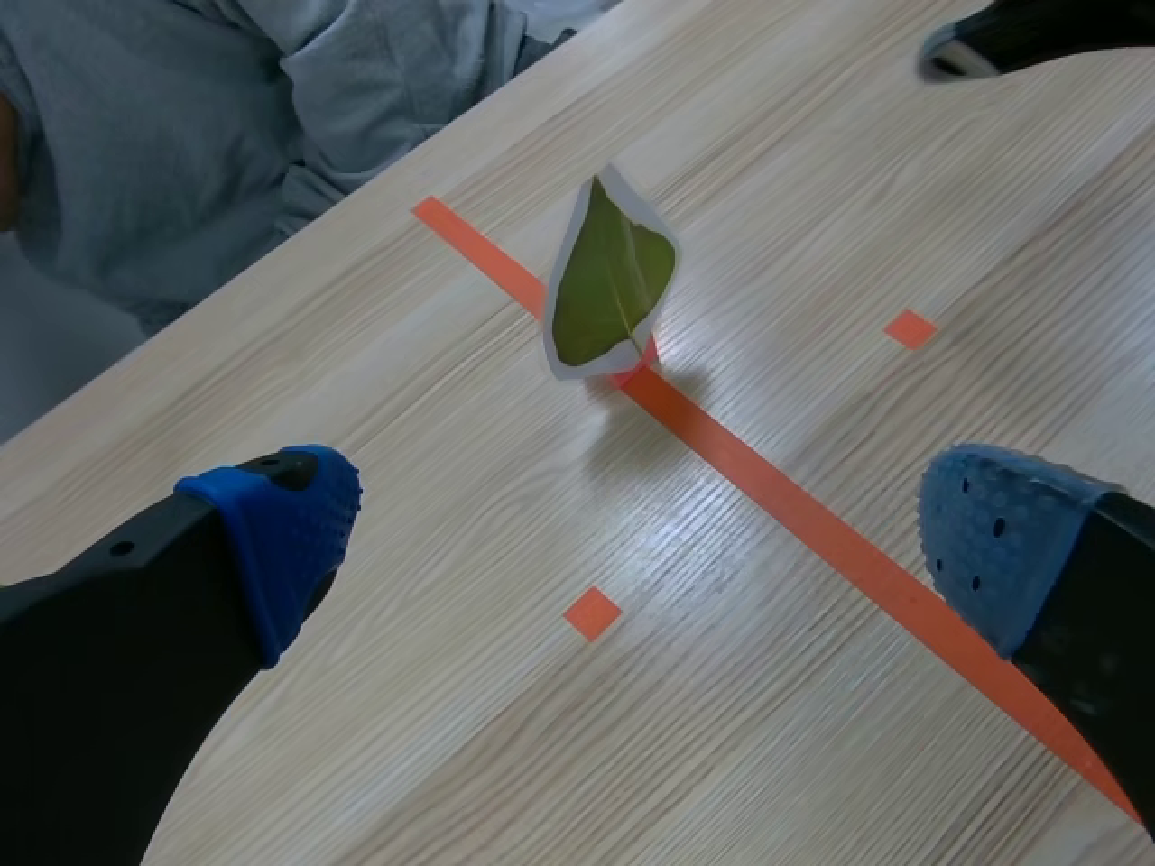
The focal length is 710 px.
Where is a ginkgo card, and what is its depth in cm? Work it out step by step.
Location: (616, 266)
Endpoints: (577, 378), (640, 196)
Span in the image = √((640 - 577)² + (378 - 196)²) = 193 px
True span ≈ 8.6 cm
Depth = focal length · true span / span in the image = 710 · 8.6 / 193 = 31.6 cm
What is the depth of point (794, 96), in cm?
44.8
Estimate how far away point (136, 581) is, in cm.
7.0
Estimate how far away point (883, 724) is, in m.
0.270
